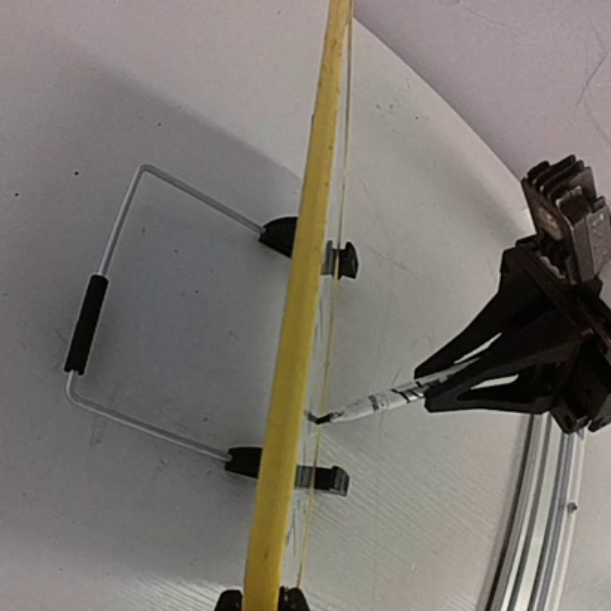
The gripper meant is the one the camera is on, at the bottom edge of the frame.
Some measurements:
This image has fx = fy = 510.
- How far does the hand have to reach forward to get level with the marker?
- 14.1cm.
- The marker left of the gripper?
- No.
